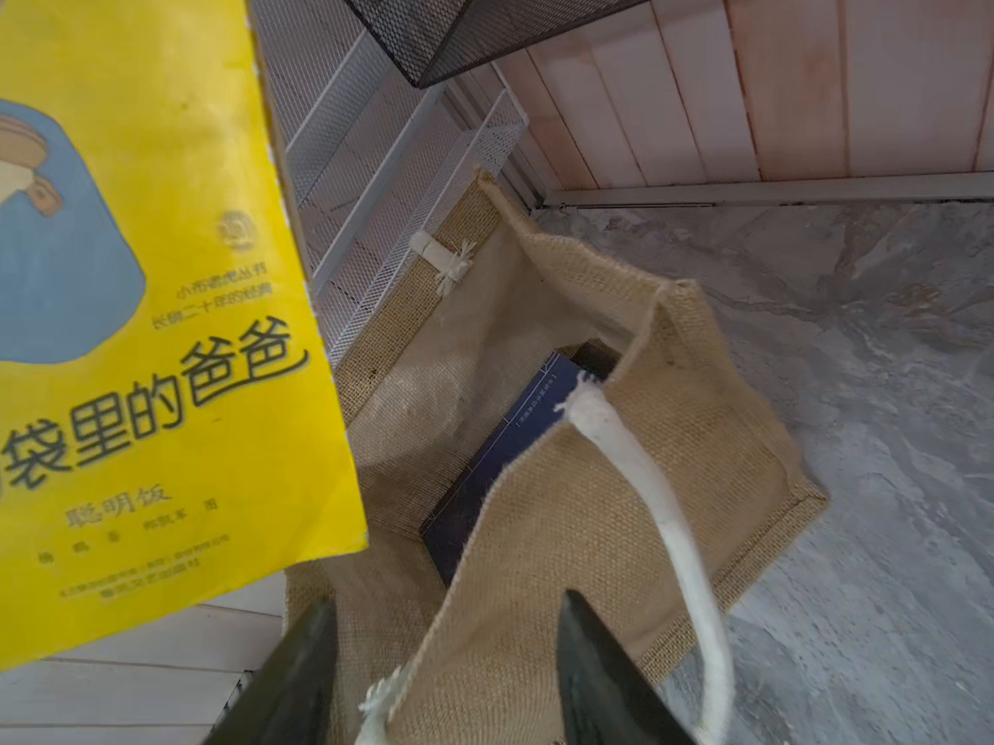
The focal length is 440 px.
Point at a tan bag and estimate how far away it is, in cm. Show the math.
Position in the image: (442, 362)
Edge pixels: (342, 363), (669, 671)
Size in the image = sqrt((669 - 342)**2 + (671 - 363)**2) = 449 px
Real size ~ 28.8 cm
Distance = focal length * real size / size in the image = 440 * 28.8 / 449 = 28.2 cm
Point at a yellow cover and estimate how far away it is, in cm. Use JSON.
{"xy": [95, 447], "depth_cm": 11.8}
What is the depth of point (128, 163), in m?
0.11
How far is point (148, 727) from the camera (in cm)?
53.6
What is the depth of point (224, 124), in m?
0.11
